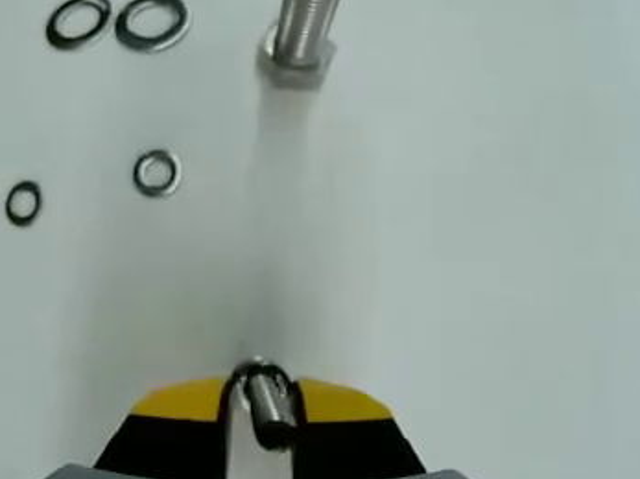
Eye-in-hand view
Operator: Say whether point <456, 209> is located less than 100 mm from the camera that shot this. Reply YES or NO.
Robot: NO
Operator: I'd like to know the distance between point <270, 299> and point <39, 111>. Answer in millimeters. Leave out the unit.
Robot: 125
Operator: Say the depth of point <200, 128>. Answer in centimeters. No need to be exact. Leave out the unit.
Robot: 14
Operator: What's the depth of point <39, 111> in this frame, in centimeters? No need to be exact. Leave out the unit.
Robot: 13
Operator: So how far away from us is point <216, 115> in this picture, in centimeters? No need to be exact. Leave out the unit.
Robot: 14
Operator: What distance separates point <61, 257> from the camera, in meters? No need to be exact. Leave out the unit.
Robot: 0.12
